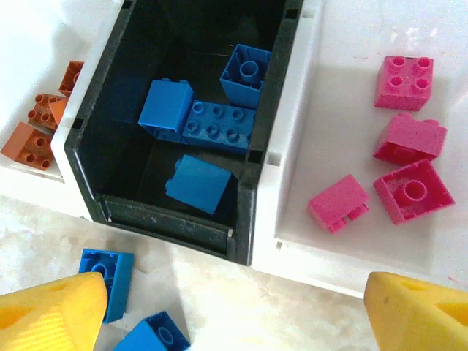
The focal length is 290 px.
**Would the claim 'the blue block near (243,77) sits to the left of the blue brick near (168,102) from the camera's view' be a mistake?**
yes

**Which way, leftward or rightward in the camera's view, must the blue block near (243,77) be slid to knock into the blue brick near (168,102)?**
leftward

